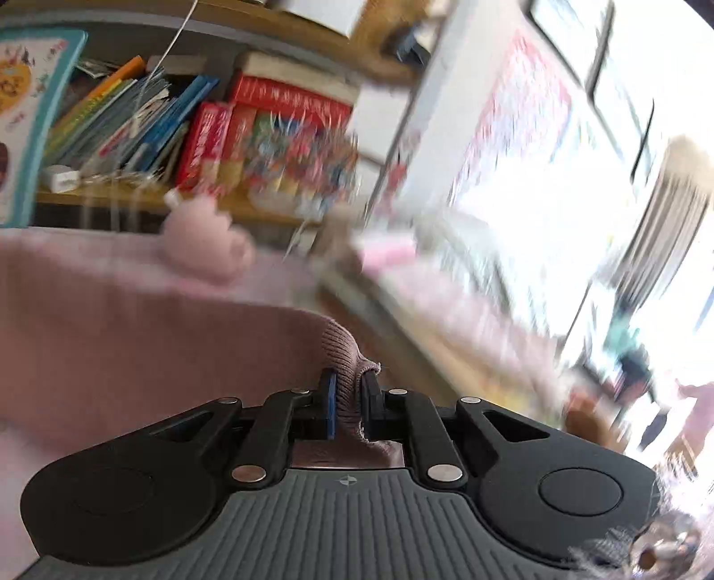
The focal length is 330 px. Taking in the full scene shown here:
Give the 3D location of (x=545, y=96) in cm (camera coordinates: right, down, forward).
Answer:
(76.0, -76.4, 92.5)

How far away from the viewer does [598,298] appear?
2.07 metres

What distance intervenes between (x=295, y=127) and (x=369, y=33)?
195mm

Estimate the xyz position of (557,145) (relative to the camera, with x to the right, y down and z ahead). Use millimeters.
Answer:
(916, -655, 1113)

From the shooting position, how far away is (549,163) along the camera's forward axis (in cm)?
115.3

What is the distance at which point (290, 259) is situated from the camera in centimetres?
47.1

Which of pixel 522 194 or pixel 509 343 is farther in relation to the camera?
pixel 522 194

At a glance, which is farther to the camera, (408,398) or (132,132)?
(132,132)

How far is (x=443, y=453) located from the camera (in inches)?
2.42

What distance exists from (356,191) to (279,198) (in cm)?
13.5

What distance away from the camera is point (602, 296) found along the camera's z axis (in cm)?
206.9

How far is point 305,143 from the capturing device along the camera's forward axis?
18.32 inches

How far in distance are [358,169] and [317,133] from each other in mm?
95

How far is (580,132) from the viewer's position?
3.716 feet

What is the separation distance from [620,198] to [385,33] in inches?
91.25

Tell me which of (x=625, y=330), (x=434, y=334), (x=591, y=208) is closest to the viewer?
(x=434, y=334)

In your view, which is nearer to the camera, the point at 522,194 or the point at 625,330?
the point at 522,194

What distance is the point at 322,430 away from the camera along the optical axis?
89 mm

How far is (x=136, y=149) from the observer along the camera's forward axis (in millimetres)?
387

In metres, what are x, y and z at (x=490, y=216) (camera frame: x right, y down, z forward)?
(0.535, -0.300, 1.124)

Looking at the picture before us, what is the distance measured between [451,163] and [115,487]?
3.444ft

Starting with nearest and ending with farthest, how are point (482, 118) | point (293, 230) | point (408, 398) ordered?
point (408, 398), point (293, 230), point (482, 118)

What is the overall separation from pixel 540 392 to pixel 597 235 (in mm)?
2244
